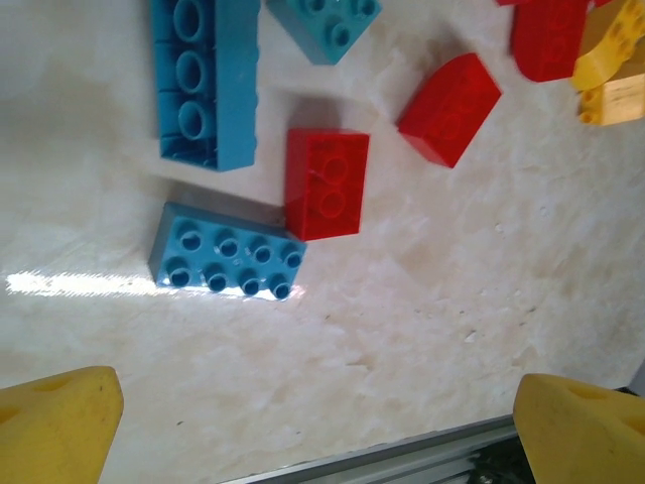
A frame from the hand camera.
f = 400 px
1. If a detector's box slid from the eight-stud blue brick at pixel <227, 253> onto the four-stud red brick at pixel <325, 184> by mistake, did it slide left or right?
right
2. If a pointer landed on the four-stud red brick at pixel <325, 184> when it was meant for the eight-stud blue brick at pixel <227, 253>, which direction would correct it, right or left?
left
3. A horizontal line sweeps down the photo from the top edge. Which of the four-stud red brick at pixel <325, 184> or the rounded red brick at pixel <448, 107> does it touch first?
the rounded red brick
